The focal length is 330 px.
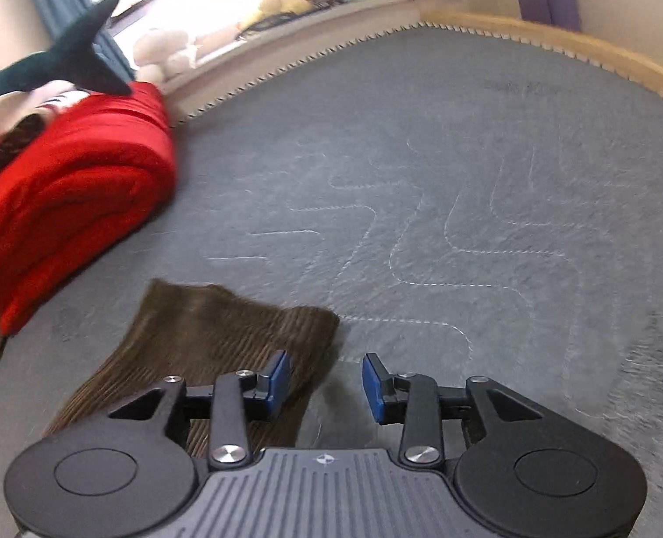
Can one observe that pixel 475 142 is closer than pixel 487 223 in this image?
No

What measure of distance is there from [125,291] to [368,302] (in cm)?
35.4

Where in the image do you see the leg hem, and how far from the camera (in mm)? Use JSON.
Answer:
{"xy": [224, 321], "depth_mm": 230}

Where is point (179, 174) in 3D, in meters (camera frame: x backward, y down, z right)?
(-0.614, -0.201, -0.313)

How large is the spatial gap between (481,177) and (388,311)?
18.1 cm

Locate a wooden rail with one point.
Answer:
[570, 45]

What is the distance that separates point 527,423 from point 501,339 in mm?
150

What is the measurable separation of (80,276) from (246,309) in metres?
0.528

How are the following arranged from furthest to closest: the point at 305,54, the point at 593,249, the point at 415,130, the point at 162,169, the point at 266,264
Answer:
the point at 305,54, the point at 162,169, the point at 415,130, the point at 266,264, the point at 593,249

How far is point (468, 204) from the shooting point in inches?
11.30

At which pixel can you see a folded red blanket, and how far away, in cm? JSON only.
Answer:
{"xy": [66, 194], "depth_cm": 40.4}

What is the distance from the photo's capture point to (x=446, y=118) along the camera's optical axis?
408 mm

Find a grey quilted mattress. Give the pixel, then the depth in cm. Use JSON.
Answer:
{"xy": [461, 173], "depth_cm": 31.9}

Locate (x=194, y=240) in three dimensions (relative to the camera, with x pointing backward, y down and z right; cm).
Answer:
(-41.0, -4.0, -18.1)

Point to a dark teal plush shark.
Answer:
(66, 67)

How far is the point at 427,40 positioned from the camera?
75.3 centimetres

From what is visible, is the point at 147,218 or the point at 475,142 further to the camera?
the point at 147,218

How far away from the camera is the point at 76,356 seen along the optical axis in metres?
0.356

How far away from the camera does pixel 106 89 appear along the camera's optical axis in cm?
47.3

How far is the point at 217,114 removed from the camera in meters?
0.838

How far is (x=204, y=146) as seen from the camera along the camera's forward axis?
670mm

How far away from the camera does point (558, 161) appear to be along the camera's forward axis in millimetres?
285
